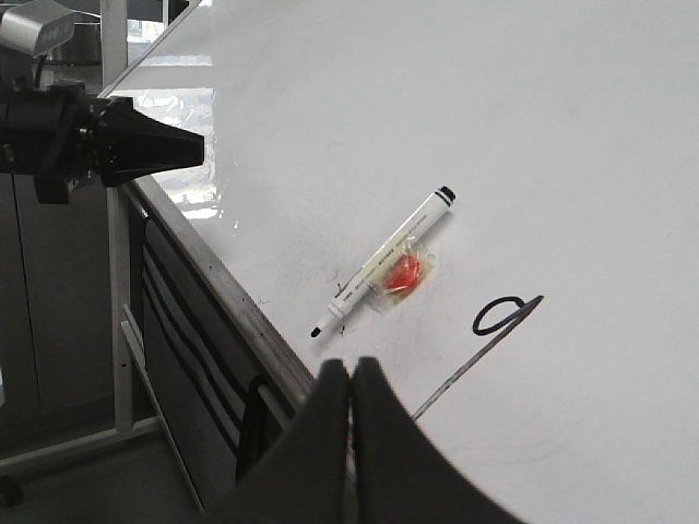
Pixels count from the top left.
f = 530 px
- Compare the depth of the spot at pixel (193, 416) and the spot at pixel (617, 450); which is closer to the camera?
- the spot at pixel (617, 450)
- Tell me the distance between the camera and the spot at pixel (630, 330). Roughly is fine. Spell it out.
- twenty-eight centimetres
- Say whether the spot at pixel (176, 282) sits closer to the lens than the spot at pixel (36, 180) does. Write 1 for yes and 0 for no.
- 0
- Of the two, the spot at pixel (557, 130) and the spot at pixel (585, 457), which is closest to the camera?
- the spot at pixel (585, 457)
